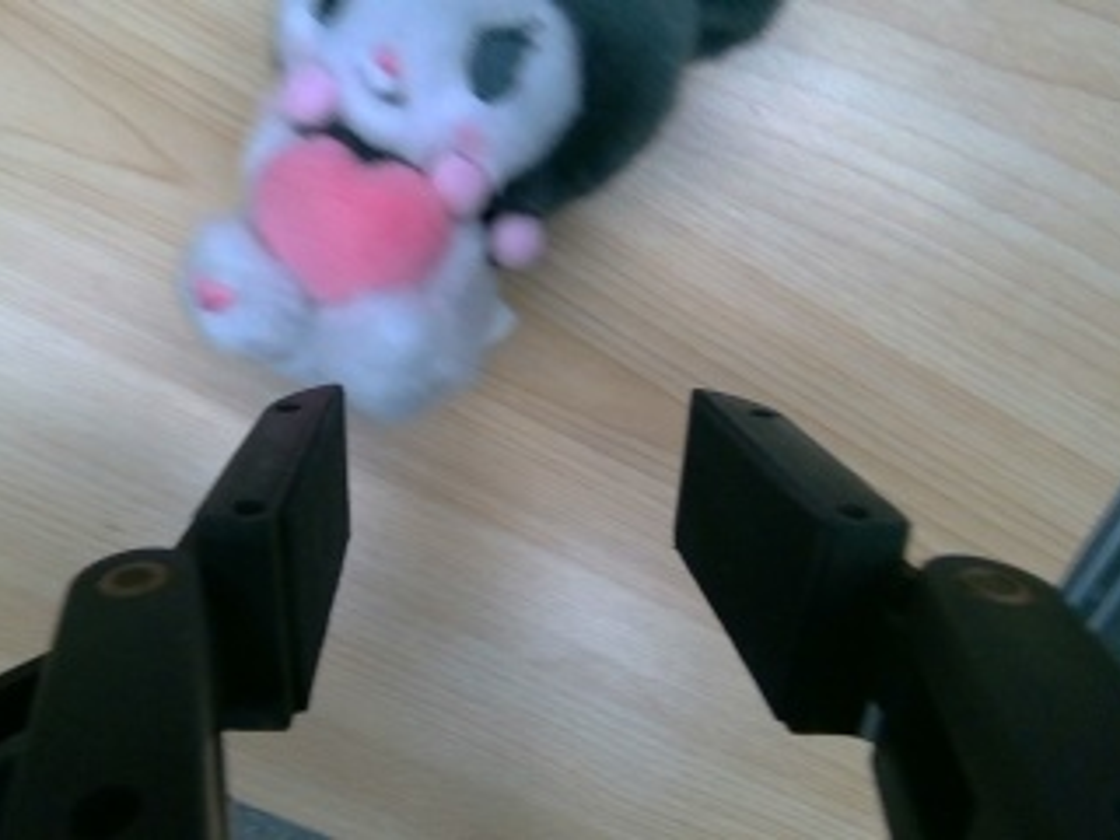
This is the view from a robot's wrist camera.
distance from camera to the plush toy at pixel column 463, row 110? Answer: Approx. 4.6in
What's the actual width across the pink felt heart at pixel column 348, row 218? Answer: Approx. 1.0in
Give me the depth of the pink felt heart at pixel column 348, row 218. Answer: Approx. 4.6in
